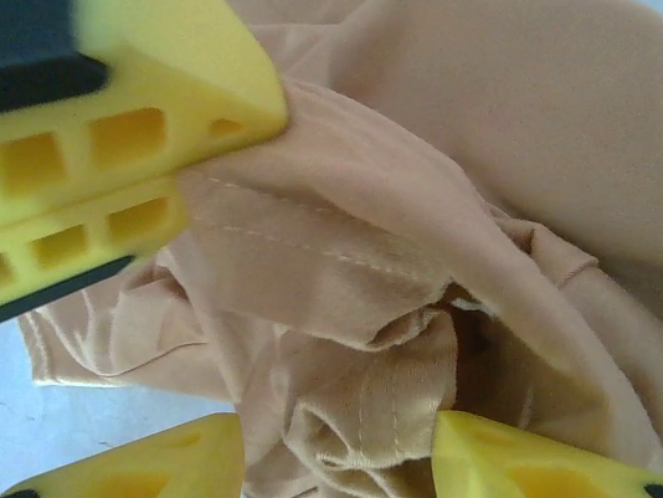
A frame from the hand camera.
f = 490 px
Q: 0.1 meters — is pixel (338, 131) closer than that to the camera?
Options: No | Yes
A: Yes
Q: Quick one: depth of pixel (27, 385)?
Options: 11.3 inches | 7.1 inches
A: 11.3 inches
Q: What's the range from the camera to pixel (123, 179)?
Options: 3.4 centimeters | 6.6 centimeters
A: 6.6 centimeters
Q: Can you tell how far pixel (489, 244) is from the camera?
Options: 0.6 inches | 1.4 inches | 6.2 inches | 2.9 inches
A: 2.9 inches
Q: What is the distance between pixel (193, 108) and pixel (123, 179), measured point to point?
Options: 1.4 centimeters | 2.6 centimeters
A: 1.4 centimeters
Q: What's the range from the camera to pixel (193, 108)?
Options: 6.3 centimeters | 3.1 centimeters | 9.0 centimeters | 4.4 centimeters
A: 6.3 centimeters
